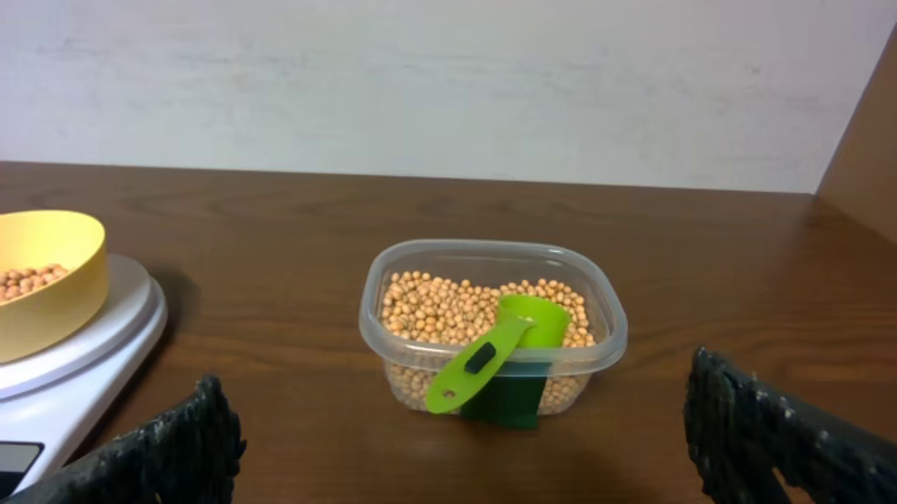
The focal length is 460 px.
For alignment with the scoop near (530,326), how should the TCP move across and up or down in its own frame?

right: 5.1 cm / down: 8.7 cm

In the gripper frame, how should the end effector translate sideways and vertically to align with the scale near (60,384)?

left: 23.0 cm / down: 11.4 cm

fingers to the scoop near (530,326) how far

19.0 cm

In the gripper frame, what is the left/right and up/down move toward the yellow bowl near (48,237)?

left: 28.4 cm / down: 5.4 cm

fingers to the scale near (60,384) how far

29.2 cm

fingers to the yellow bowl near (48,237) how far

36.4 cm

